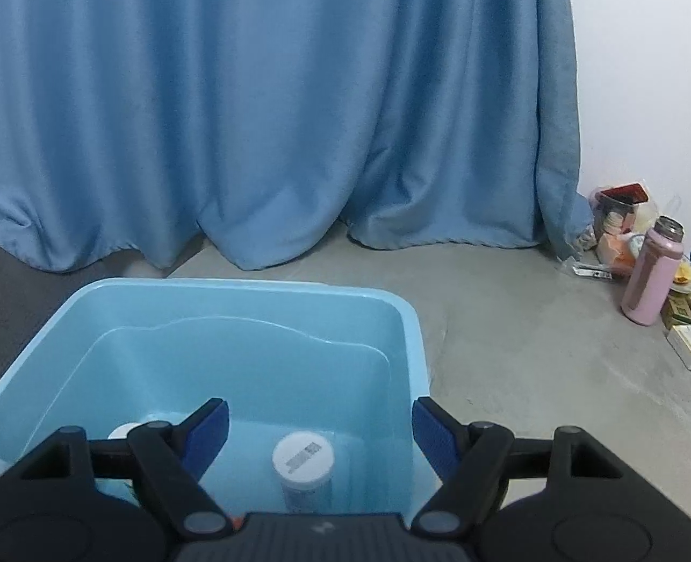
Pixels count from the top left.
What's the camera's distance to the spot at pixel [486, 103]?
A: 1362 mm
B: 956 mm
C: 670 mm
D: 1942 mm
C

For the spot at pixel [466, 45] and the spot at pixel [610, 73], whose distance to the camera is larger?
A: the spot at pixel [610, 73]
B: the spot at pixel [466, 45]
A

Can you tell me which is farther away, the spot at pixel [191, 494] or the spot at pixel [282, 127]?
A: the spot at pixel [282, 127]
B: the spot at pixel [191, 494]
A

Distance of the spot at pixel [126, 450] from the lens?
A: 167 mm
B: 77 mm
B

